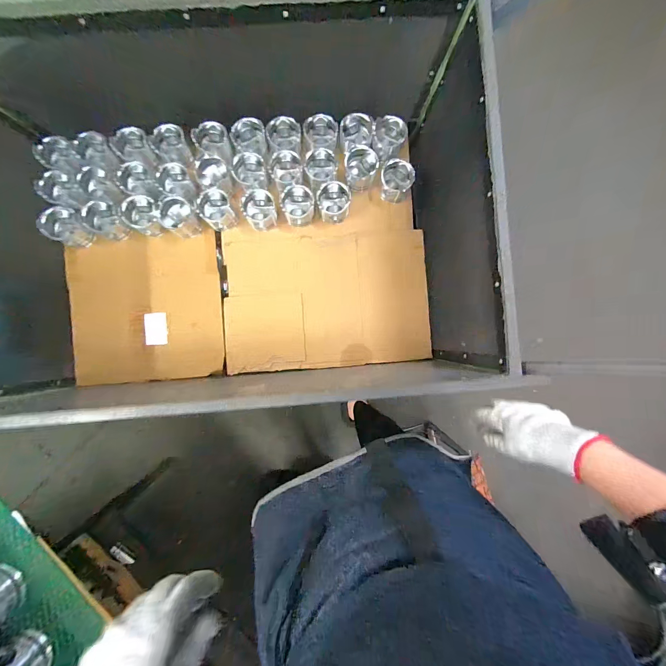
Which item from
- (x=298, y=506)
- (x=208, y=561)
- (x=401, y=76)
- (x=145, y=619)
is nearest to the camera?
(x=145, y=619)

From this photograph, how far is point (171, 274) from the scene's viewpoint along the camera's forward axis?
0.898 metres

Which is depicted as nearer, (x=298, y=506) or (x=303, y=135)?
(x=298, y=506)

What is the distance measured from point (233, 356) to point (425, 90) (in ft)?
2.808

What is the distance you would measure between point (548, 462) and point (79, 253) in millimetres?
1155

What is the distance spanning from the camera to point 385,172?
2.835 feet

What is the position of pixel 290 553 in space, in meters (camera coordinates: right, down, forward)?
(-0.062, 0.325, 0.456)

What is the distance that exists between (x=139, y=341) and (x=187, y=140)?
57.1 cm

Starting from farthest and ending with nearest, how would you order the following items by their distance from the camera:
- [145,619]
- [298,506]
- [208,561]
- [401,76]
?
[208,561] > [401,76] > [298,506] > [145,619]

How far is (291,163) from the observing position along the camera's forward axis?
0.863 m

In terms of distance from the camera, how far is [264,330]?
913 millimetres

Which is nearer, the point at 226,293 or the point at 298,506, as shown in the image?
the point at 298,506

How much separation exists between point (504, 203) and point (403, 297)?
38.6cm

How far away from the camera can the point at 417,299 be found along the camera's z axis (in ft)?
2.957

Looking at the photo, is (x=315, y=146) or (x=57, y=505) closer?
(x=315, y=146)

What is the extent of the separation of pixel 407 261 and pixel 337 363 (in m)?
0.358

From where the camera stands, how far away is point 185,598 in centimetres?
27.9

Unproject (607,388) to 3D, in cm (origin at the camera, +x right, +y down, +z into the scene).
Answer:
(45.9, 9.3, 51.7)

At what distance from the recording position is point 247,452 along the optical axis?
1.167 m

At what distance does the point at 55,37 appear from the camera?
70.4 centimetres

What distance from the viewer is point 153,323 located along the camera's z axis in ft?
2.913

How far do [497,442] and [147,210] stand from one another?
0.991m

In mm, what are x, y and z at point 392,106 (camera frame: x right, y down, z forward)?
(157, -595, 810)
